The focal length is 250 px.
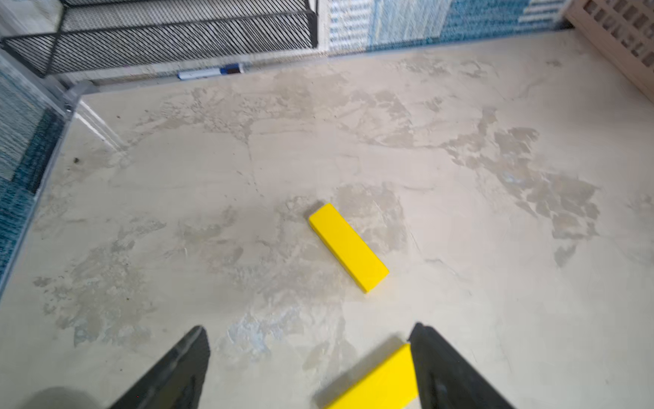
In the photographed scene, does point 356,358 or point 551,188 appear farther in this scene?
point 551,188

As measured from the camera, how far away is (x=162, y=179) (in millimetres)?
307

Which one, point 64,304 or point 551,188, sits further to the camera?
point 551,188

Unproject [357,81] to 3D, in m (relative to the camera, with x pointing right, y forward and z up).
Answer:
(0.046, 0.383, 0.177)

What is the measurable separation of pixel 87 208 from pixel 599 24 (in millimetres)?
773

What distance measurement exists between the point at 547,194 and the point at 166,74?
21.83 inches

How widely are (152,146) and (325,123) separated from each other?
23.5 cm

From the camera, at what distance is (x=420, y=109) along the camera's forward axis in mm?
358

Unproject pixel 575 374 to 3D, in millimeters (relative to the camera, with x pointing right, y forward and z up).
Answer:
(209, 225, -134)

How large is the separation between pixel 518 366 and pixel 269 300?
0.23m

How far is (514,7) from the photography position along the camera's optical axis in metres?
0.42

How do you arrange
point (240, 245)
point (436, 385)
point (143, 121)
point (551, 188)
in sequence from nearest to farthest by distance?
point (436, 385) < point (240, 245) < point (551, 188) < point (143, 121)

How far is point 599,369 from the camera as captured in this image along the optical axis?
0.23 metres

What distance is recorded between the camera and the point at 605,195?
29.9cm

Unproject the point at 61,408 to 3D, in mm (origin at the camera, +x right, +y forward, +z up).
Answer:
(-225, 209, -162)

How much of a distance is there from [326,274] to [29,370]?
279 mm

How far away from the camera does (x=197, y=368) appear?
0.09 meters

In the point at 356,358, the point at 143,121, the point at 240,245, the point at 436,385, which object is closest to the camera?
the point at 436,385

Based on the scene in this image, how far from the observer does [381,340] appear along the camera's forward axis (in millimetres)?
236

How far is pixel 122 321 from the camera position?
23.9 cm

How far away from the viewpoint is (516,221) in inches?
11.20

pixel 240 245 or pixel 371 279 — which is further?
pixel 240 245

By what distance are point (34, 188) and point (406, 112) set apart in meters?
0.55
